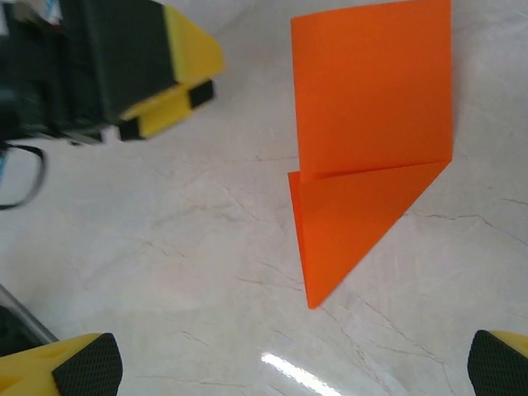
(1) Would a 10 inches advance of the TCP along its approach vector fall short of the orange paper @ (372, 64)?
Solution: No
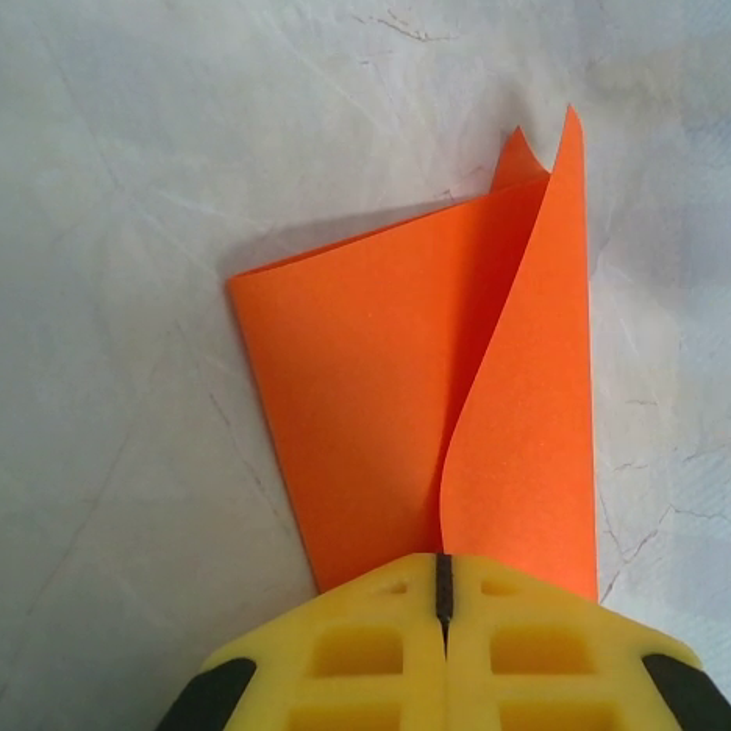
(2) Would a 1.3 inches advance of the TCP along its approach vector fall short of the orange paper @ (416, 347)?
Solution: No
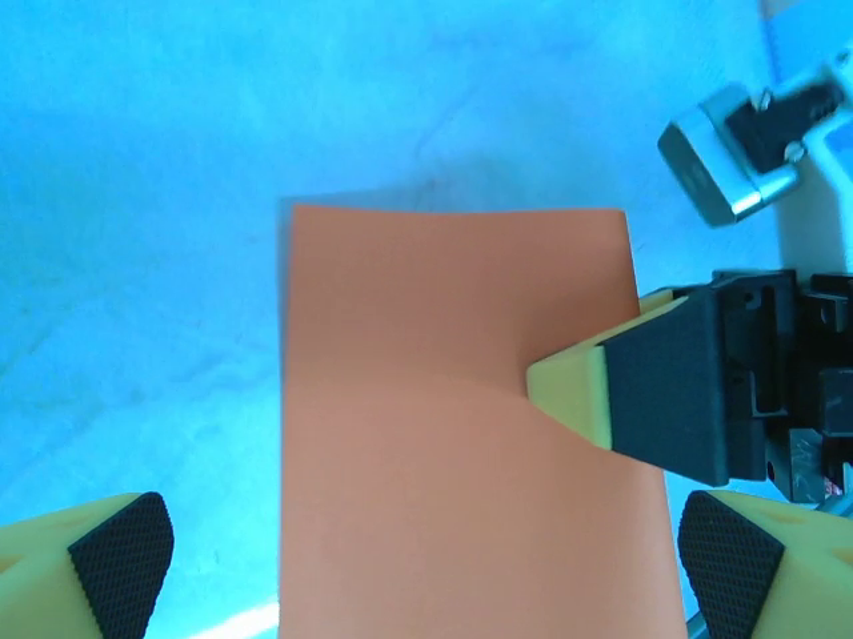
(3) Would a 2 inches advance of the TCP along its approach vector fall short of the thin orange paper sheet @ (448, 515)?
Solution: Yes
